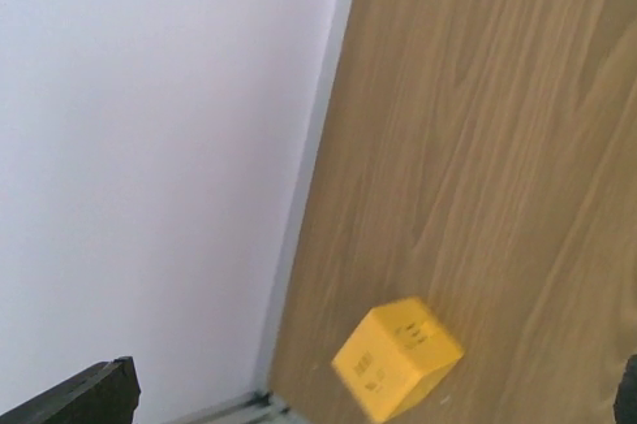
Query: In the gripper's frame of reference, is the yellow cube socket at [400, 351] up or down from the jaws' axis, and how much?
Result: 16.5cm down
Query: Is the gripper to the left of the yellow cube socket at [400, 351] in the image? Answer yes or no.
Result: yes
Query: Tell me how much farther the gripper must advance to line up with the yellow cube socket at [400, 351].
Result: about 20.0cm
